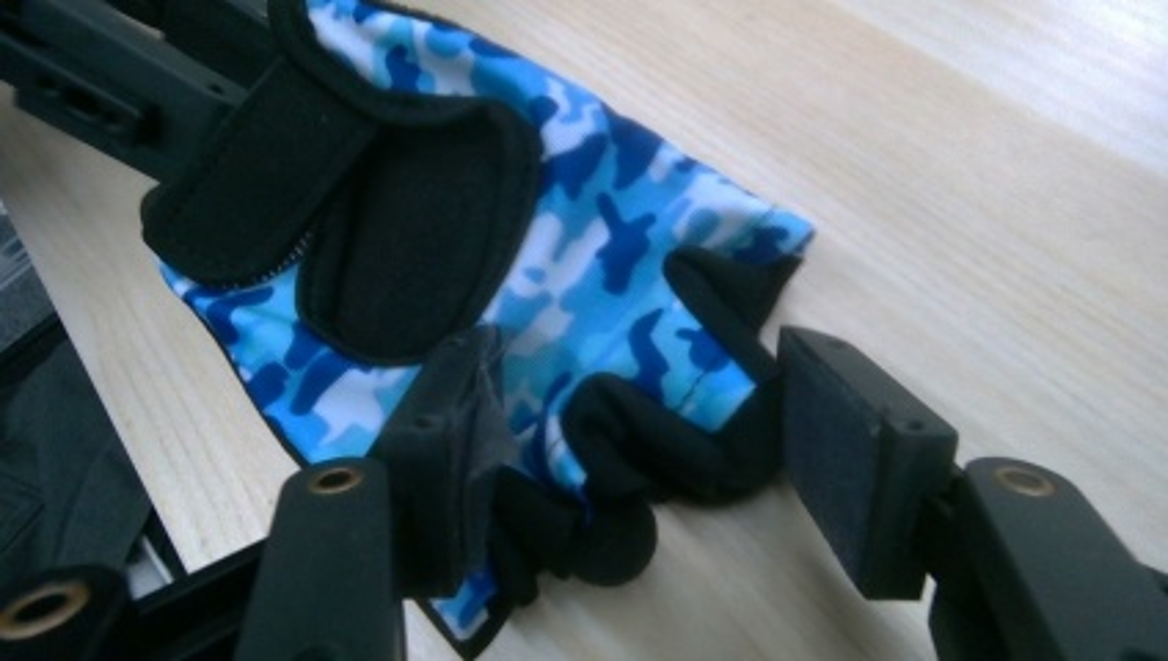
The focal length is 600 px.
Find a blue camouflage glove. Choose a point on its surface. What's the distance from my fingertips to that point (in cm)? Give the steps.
Where the fingertips would meet: pixel (630, 365), depth ≈ 11.2 cm
Blue camouflage glove: pixel (422, 196), depth ≈ 10.9 cm
Forward = object depth - fingertip depth = 10.9 - 11.2 = -0.3 cm
Right of the fingertips ≈ -3.8 cm
Down from the fingertips ≈ -3.1 cm
Total distance = √(forward² + right² + down²) = √((-0.3)² + (-3.8)² + (-3.1)²) = 4.9 cm
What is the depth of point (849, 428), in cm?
7.1
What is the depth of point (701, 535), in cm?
10.4
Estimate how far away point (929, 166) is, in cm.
12.3
